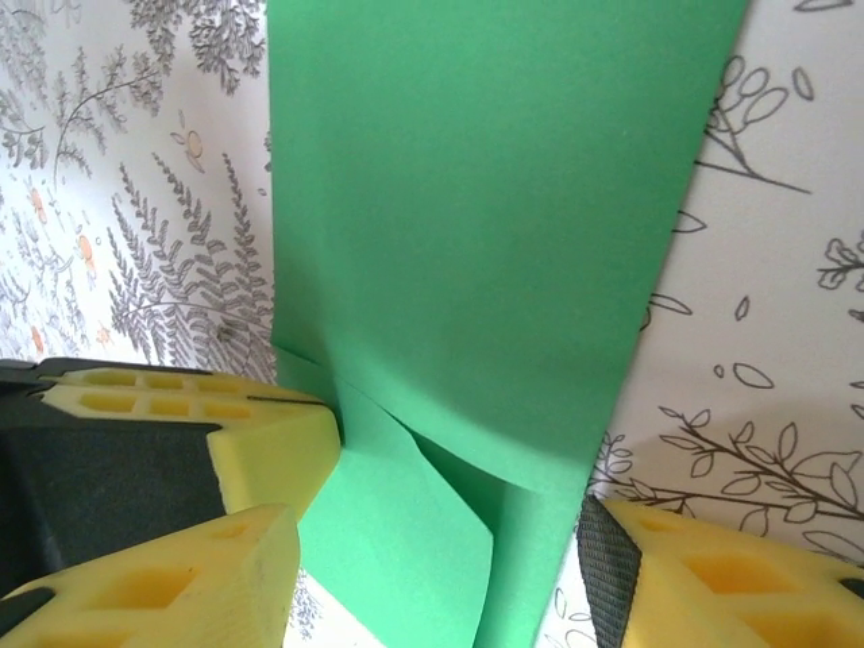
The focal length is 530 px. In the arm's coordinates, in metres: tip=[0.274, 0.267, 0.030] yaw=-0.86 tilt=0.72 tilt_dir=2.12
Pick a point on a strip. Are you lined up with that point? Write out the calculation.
Strip: at (473, 203)
Spot straight below the gripper: (506, 472)
Error right in the picture: about -0.008 m
Error up in the picture: about 0.054 m
Picture right, in the arm's axes = (cos(yaw), sin(yaw)) = (cos(-0.86), sin(-0.86)) = (0.652, -0.758)
Picture up, in the arm's axes = (-sin(yaw), cos(yaw)) = (0.758, 0.652)
Move = error right * picture right + error up * picture up = -0.008 * (0.652, -0.758) + 0.054 * (0.758, 0.652) = (0.036, 0.041) m
Goal = tip + move = (0.274, 0.267) + (0.036, 0.041) = (0.310, 0.308) m
Length of the move = sqrt(0.036^2 + 0.041^2) = 0.055 m
Lined up (within 0.02 m)? 0.055 >= 0.02, so no
